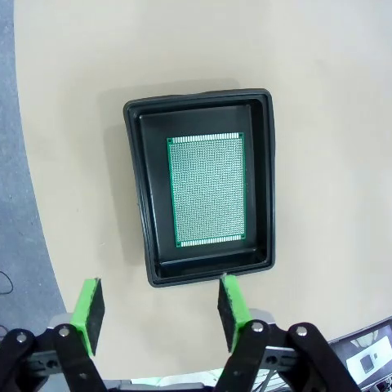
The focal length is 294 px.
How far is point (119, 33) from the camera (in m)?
0.26
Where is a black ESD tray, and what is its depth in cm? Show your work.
Pixel: (143, 205)
Edge pixels: (137, 194), (275, 176)
Span in pixels = √((275 − 137)² + (194 − 176)²) = 139 px
Physical span ≈ 13.4 cm
Distance from the camera = focal length × physical span ÷ span in pixels = 294 × 13.4 ÷ 139 = 28.3 cm
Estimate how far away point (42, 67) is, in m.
0.26
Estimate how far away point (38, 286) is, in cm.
130.4
